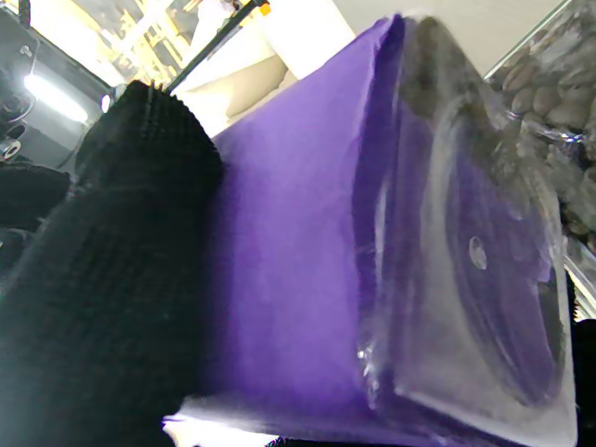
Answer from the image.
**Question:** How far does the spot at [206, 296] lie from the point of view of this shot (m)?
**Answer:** 0.069

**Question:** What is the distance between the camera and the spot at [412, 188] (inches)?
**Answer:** 2.3

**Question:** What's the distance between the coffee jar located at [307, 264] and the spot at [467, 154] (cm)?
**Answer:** 3.4

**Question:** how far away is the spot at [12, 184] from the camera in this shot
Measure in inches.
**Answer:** 8.4

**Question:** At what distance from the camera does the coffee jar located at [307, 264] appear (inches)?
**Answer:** 2.3

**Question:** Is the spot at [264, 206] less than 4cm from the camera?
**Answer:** No.

